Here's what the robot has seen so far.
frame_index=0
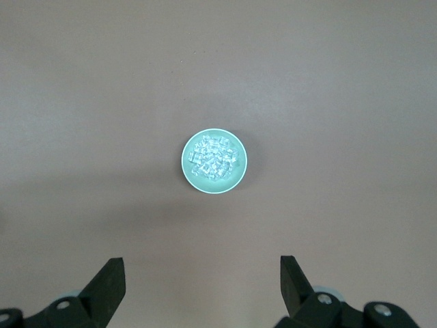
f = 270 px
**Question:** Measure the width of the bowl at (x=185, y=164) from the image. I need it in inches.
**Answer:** 5.4

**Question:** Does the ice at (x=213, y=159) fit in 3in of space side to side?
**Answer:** no

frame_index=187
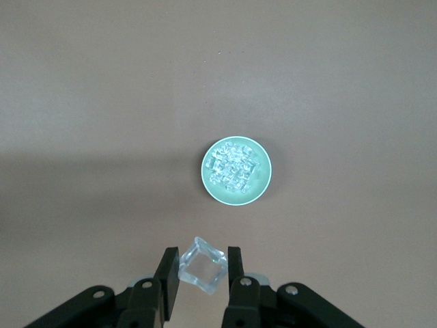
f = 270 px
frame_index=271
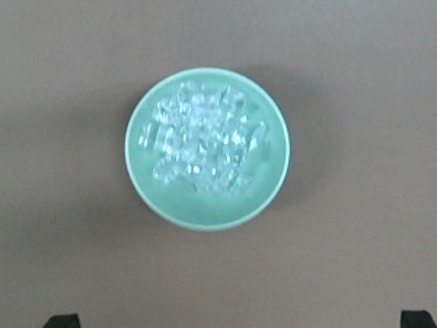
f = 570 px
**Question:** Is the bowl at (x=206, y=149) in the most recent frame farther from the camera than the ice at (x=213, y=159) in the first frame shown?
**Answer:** no

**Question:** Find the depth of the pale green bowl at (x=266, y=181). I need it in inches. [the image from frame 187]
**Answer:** 20.1

